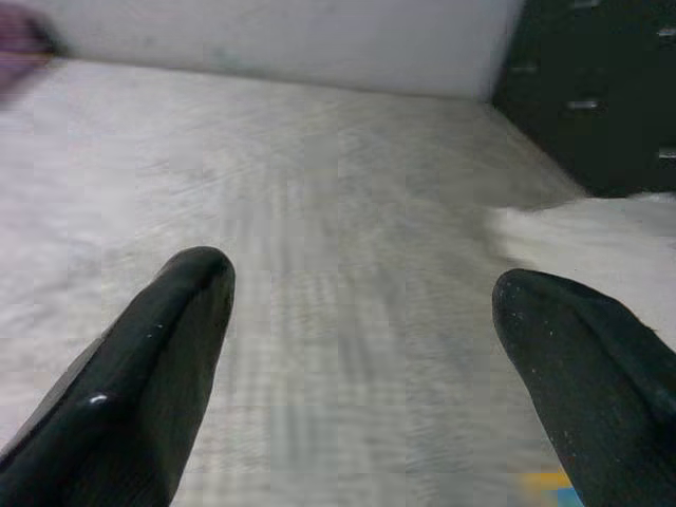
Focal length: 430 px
1. If I drew a straight line from pixel 352,436 to pixel 432,433, how long would it be in cm? Roughly is fine.
It comes to 9 centimeters.
2. What is the distance between the camera and pixel 330,402 in cm? Roughly is fine.
Somewhere near 48 centimeters.
3. What is the distance between the camera and pixel 183,269 in cm? Roughly is fine.
I'd say 9 centimeters.
4. How far is pixel 352,436 from me, looking through this camera in cm? Roughly is fine.
It's 46 centimeters away.
5. Which one is deeper in the image, pixel 301,409 or pixel 217,351?
Pixel 301,409 is further away.
6. In this picture, how far from the camera is pixel 351,266 in cm? Roughly is fine.
Maybe 67 centimeters.
7. Range to pixel 432,433 in cm? Roughly is fine.
47 centimeters or so.
